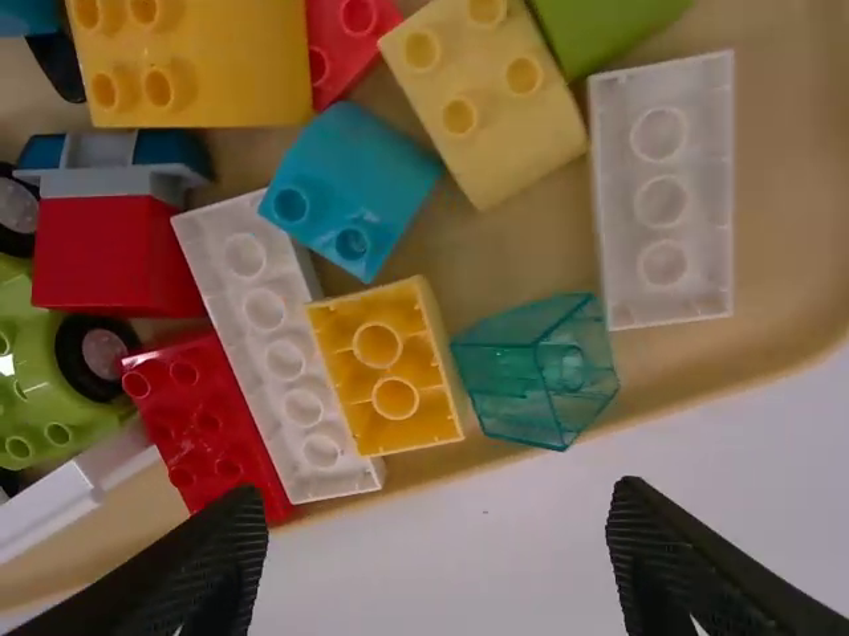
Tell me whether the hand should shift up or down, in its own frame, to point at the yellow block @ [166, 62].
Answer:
Move the gripper up.
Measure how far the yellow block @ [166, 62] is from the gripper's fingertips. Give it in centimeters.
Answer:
Around 11.1 cm to the yellow block @ [166, 62].
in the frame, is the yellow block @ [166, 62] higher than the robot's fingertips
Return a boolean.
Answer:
True.
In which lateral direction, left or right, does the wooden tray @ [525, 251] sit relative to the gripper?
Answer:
The answer is right.
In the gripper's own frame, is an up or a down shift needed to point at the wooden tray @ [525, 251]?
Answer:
Go up.
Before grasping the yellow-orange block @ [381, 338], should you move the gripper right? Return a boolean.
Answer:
false
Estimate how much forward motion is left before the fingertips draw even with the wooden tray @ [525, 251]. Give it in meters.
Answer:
The wooden tray @ [525, 251] is 0.073 m ahead.
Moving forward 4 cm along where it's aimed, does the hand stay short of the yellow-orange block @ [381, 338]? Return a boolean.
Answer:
true
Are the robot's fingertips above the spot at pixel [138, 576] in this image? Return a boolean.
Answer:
True.
